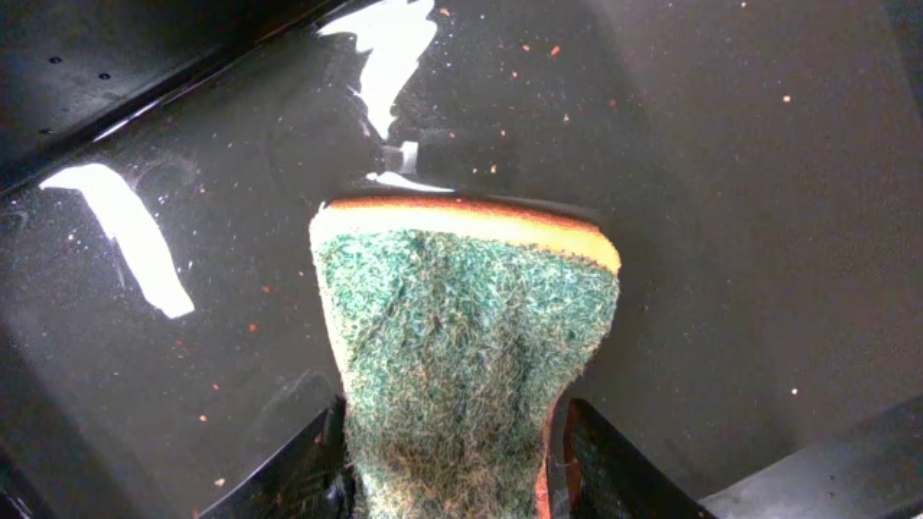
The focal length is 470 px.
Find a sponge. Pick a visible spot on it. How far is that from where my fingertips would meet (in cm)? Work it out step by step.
Where the fingertips would meet: pixel (457, 426), depth ≈ 9.5 cm
Sponge: pixel (469, 283), depth ≈ 7.7 cm
Forward = object depth - fingertip depth = 7.7 - 9.5 = -1.8 cm
Right of the fingertips ≈ 0.2 cm
Down from the fingertips ≈ -3.0 cm
Straight-line distance = sqrt(forward^2 + right^2 + down^2) = sqrt((-1.8)^2 + 0.2^2 + (-3.0)^2) = 3.5 cm
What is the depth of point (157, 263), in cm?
10.7
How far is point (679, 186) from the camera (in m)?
0.107
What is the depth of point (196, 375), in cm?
11.2
